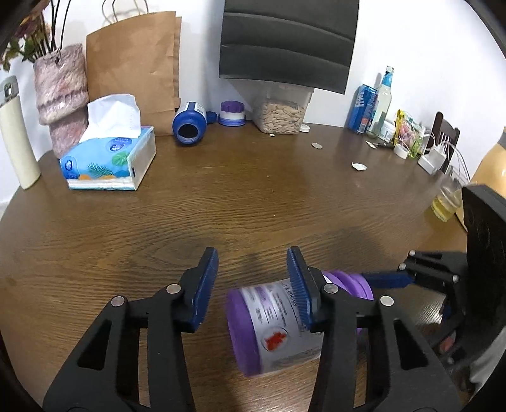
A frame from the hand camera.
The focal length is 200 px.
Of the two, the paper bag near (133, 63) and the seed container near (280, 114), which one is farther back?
seed container
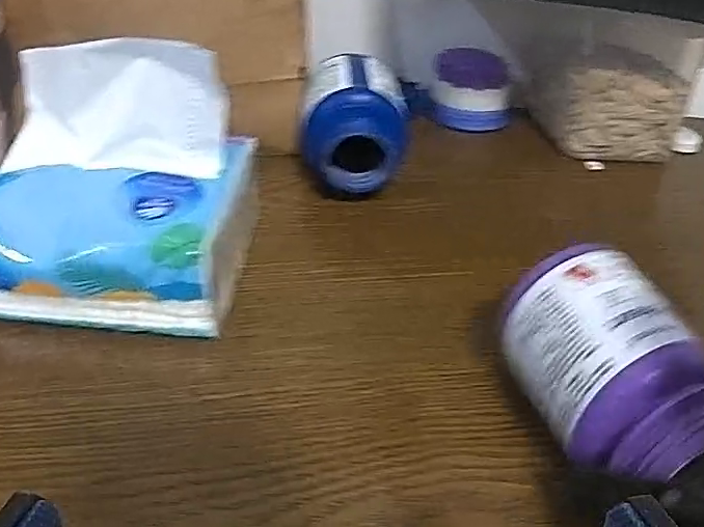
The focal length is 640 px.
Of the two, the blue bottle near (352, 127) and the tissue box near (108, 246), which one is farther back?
blue bottle
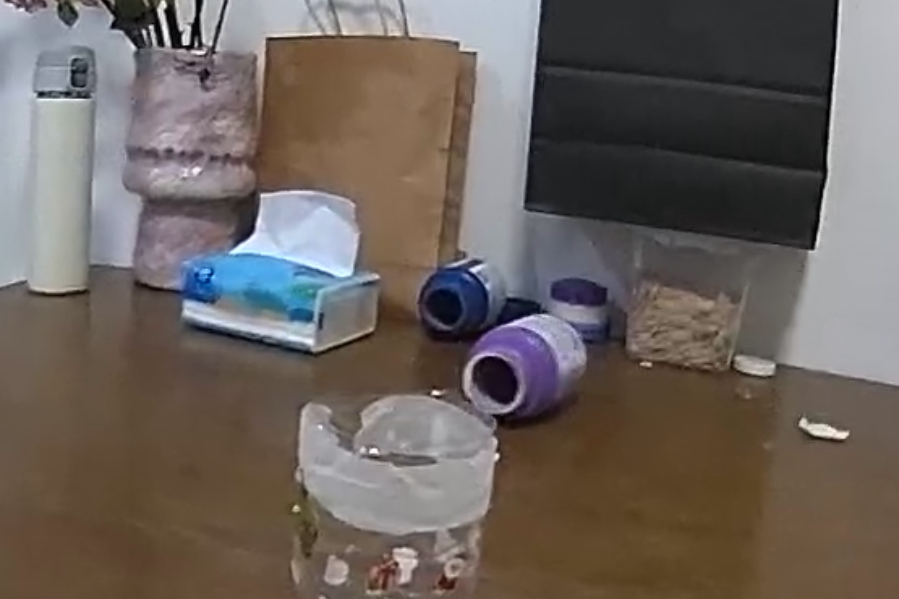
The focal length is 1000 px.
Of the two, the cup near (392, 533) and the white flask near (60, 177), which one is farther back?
white flask
